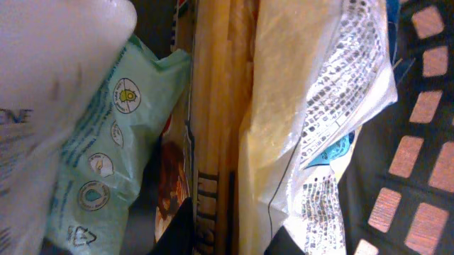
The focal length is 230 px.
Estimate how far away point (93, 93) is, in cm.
9.2
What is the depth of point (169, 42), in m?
0.123
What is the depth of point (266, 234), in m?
0.063
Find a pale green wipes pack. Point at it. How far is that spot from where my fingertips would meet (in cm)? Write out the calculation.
Where the fingertips would meet: pixel (225, 209), depth ≈ 9.5 cm
Pale green wipes pack: pixel (106, 149), depth ≈ 10.0 cm
Ahead = object depth - fingertip depth = 10.0 - 9.5 = 0.5 cm
Right of the fingertips ≈ -5.2 cm
Down from the fingertips ≈ -2.4 cm
Straight-line distance = √(ahead² + right² + down²) = √(0.5² + (-5.2)² + (-2.4)²) = 5.7 cm
